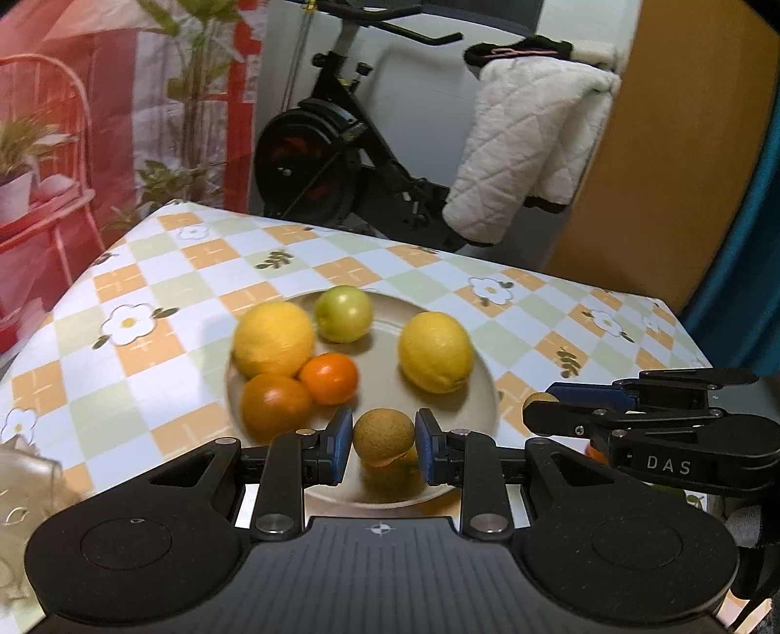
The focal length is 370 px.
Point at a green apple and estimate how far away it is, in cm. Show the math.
Pixel: (344, 313)
Edge pixels: (343, 285), (343, 344)
Span in the image = 344 - 285 = 59 px
Physical span ≈ 4.5 cm
Distance from the camera = focal length * physical span / span in the image = 370 * 4.5 / 59 = 28.2 cm
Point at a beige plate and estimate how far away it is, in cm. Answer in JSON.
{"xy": [380, 366], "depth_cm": 28.5}
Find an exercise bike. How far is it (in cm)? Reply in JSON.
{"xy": [322, 161], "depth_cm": 108.3}
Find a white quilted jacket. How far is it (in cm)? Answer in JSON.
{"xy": [522, 147], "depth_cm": 66.1}
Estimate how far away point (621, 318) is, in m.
0.450
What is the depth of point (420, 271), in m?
0.422
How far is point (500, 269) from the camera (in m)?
0.474
